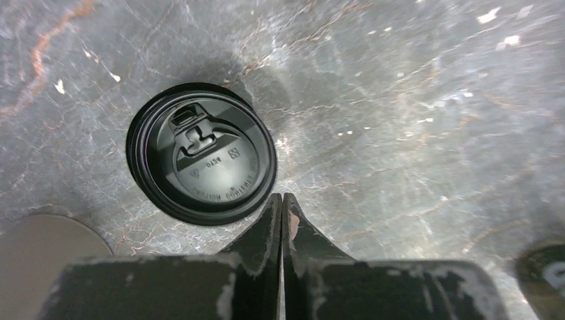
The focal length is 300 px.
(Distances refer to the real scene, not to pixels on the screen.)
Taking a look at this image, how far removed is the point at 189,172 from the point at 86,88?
0.362ft

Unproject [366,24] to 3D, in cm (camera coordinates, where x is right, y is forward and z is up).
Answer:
(5.7, 20.4, 9.2)

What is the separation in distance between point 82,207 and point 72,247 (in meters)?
0.037

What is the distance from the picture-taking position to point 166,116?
20.6cm

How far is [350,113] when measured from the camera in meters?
0.231

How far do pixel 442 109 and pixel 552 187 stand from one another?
12.3 centimetres

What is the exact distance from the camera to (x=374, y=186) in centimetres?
25.6

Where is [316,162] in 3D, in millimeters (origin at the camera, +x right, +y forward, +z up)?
(28, 250, -2)

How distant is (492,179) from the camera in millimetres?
246

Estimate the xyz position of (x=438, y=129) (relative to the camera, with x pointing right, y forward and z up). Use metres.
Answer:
(0.121, 0.231, 0.024)

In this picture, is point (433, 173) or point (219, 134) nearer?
point (219, 134)

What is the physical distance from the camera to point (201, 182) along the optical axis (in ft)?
0.723

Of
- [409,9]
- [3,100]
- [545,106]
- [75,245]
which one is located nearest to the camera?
[409,9]

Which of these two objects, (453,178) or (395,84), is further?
(453,178)

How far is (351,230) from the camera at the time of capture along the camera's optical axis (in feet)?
0.908

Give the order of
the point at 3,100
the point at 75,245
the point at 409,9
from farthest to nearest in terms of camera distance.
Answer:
the point at 75,245 > the point at 3,100 > the point at 409,9

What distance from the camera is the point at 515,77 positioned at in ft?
0.694

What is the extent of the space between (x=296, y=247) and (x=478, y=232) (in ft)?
0.854

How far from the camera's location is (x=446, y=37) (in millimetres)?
204

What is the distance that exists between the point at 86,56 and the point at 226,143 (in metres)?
0.127

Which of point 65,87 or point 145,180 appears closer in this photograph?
point 145,180

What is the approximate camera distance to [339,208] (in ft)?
0.878

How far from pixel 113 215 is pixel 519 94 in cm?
35.7
